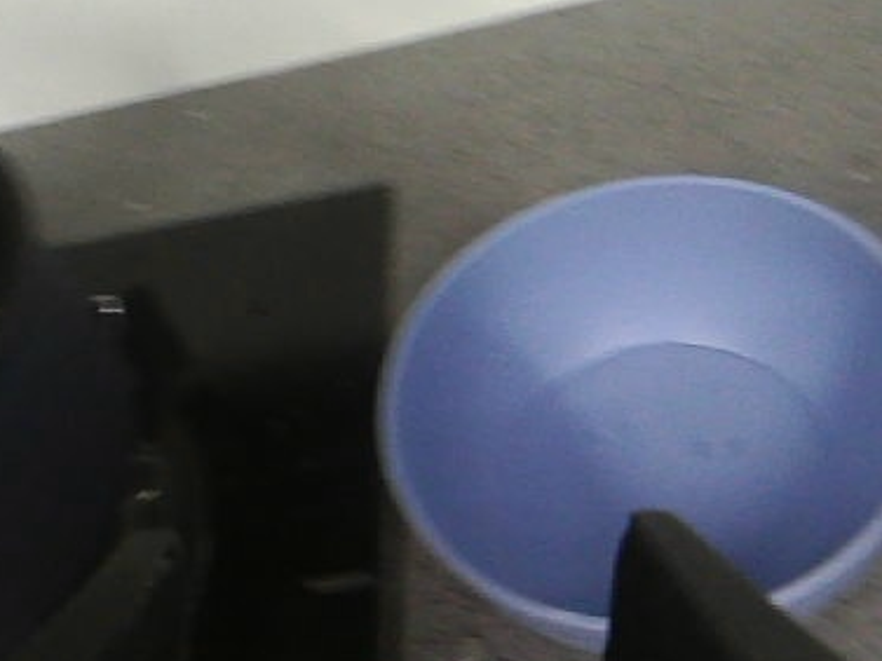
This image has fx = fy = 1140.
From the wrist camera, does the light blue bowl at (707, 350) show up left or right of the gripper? I'd say right.
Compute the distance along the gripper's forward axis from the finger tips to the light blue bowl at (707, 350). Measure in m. Approximately 0.250 metres.
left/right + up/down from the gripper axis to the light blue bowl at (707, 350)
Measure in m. Go 0.103 metres right and 0.081 metres down.
